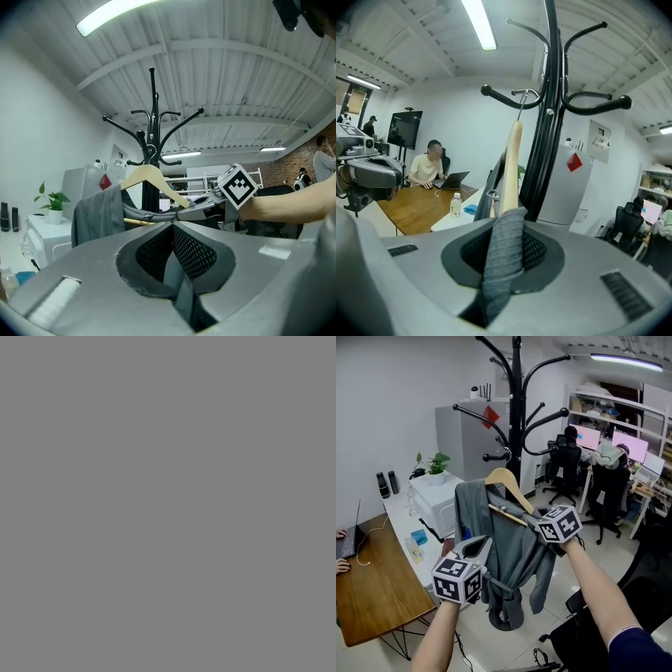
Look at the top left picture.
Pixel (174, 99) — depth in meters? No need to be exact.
Around 1.5 m

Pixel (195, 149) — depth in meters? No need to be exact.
Around 3.4 m

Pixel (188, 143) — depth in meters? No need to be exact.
Around 3.0 m

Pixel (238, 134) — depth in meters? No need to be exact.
Around 2.4 m

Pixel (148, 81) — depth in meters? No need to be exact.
Around 1.3 m

